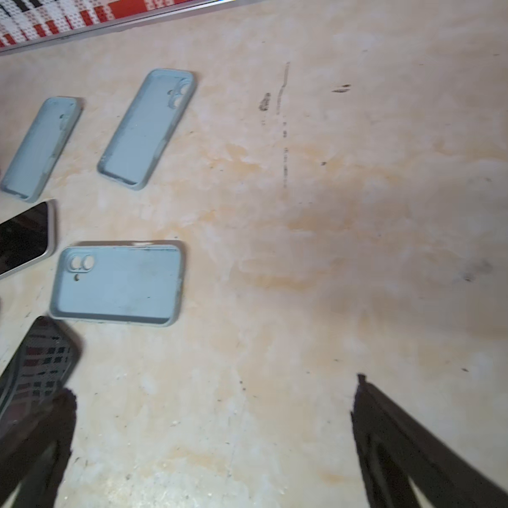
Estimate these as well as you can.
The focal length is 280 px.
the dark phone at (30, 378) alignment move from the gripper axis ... 7.2in left, 5.9in down
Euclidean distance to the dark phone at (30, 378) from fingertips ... 10.8in
